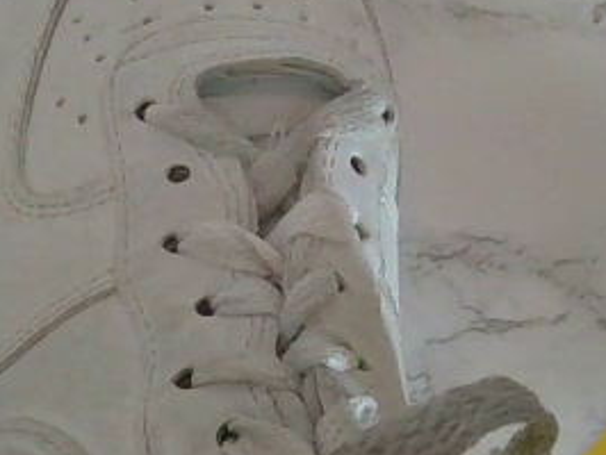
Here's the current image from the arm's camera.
| sensor-to-sneaker @ (167, 237) distance | 140 mm |
| distance from camera to the spot at (463, 128) | 259 mm |
| larger camera distance the spot at (269, 426) or the spot at (126, 44) | the spot at (126, 44) |
| depth reading for the spot at (322, 228) | 136 mm |
| depth reading for the spot at (490, 92) | 267 mm |
